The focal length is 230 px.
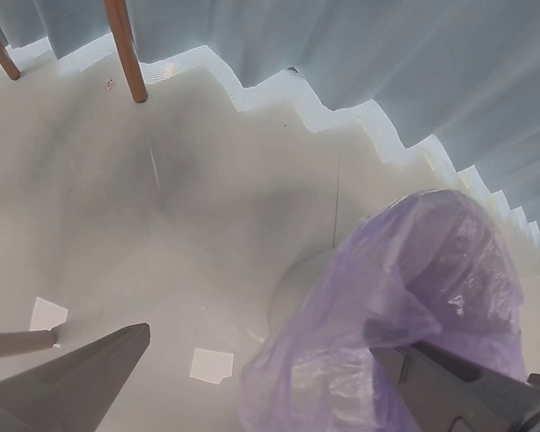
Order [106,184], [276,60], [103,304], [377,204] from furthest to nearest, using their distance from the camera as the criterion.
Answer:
[377,204]
[276,60]
[106,184]
[103,304]

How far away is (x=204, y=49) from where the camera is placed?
0.434 metres

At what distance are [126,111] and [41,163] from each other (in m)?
0.178

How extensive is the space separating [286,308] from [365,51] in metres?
0.421

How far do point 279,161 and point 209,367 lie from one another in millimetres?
348

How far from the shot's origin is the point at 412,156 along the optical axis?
54.2cm

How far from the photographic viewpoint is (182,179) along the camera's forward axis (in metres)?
0.349

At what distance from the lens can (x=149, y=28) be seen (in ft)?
0.975

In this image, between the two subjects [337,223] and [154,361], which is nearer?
[154,361]

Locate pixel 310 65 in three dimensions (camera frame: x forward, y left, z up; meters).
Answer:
(0.409, -0.084, 0.296)

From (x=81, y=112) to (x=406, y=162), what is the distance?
27.94 inches

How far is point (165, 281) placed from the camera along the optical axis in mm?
304

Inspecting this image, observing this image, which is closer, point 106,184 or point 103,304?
point 103,304

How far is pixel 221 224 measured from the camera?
1.148 ft

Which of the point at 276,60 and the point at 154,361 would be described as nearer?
the point at 154,361

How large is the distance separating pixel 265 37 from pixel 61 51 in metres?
0.410

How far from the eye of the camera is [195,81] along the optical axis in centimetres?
40.7

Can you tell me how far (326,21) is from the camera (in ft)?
1.083

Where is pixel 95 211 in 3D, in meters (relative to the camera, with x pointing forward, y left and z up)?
(0.296, 0.262, 0.006)

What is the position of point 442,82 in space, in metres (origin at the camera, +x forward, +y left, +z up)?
(0.348, -0.333, 0.248)

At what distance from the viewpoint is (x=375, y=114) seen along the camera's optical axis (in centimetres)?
53.5

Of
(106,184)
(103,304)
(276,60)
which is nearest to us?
(103,304)

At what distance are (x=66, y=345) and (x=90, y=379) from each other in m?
0.323
